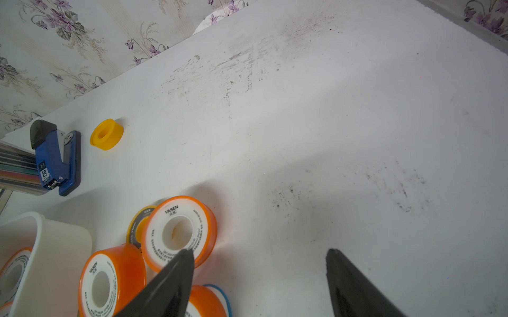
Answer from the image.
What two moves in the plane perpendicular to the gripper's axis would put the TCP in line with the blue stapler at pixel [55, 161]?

14 in left, 2 in down

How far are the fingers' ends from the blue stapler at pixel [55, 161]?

16 in

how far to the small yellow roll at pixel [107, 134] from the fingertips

15 in

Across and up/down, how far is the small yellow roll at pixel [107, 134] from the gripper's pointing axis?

11 in left, 1 in down

